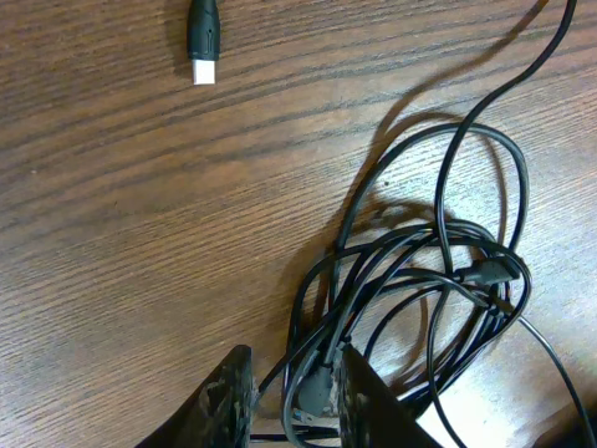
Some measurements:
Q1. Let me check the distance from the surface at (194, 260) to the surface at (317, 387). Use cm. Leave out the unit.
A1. 8.7

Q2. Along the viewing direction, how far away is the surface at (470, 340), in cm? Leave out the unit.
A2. 23.6

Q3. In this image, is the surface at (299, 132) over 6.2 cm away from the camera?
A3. yes

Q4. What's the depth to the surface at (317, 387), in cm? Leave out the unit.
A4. 18.8

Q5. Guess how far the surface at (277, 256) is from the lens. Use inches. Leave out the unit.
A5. 6.6

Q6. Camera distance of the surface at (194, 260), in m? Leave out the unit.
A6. 0.153

